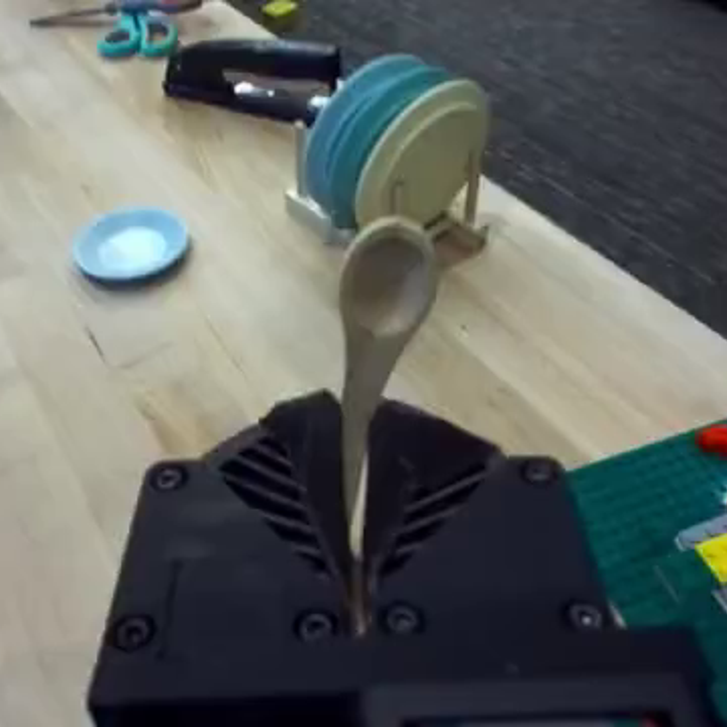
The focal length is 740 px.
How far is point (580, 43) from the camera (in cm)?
270.9
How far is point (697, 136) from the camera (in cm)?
224.6
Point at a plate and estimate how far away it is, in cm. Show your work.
Location: (130, 243)
Edges: (73, 253), (187, 237)
Size in pixels = √((187 - 73)² + (253 - 237)²) = 115 px
Actual size ≈ 7.7 cm
Depth = focal length × actual size / size in pixels = 740 × 7.7 / 115 = 49.5 cm
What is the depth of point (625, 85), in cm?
248.2
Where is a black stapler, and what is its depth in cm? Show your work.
Location: (221, 71)
Edges: (247, 111), (257, 41)
Size in pixels = √((257 - 247)² + (111 - 41)²) = 71 px
Actual size ≈ 5.8 cm
Depth = focal length × actual size / size in pixels = 740 × 5.8 / 71 = 60.5 cm
